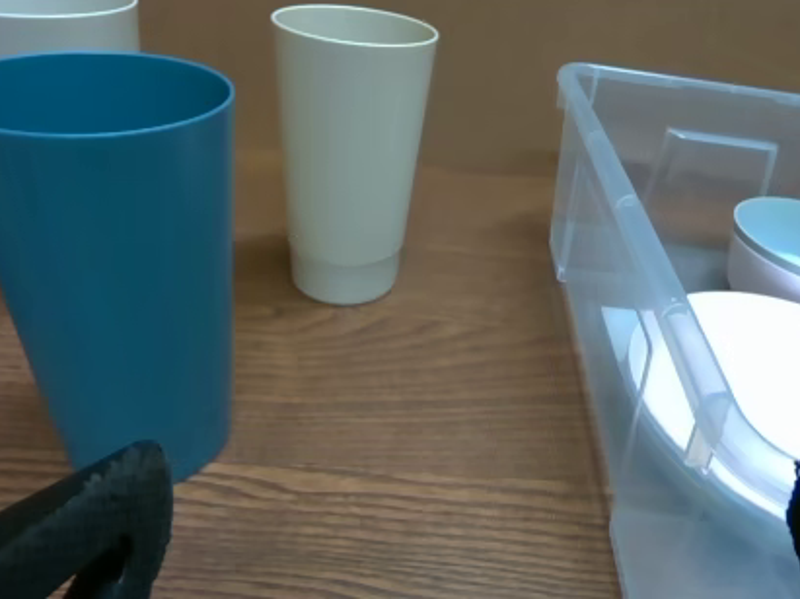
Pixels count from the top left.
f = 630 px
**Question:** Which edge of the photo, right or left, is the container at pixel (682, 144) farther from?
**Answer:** left

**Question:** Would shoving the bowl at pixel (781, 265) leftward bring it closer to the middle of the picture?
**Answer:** yes

